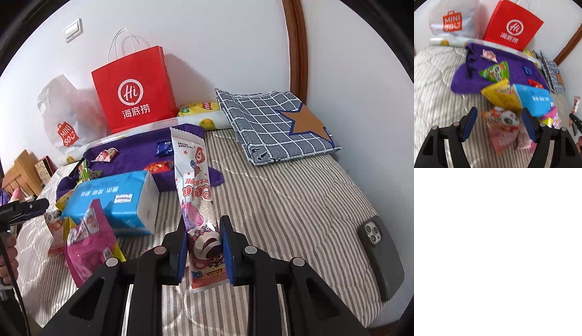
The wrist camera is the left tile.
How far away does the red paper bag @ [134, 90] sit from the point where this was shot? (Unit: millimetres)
379mm
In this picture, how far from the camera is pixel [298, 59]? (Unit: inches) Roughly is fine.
15in
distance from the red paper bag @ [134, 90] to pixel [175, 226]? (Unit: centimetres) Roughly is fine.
40cm
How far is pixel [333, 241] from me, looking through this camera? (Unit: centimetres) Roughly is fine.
15cm
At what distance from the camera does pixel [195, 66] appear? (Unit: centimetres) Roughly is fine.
44cm
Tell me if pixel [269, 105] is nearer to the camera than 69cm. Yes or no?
yes
